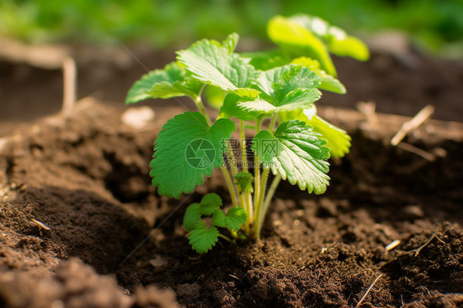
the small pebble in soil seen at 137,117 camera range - 16.8 in.
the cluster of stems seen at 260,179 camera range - 11.5 in.
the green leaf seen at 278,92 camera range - 10.6 in.
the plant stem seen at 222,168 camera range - 11.1 in.
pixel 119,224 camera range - 12.2 in.
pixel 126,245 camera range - 12.1 in.
